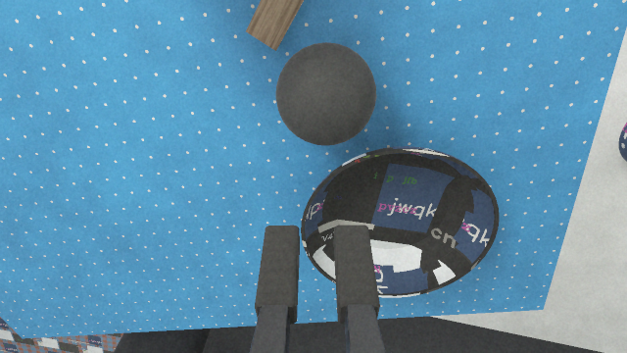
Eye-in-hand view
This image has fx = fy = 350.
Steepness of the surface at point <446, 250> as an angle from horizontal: 47°
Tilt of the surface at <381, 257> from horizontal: 40°
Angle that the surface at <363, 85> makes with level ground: 55°
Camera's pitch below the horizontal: 57°
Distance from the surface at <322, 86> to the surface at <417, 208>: 11cm
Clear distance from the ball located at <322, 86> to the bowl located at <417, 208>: 1cm
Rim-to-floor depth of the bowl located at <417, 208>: 2cm
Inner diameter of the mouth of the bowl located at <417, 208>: 10cm
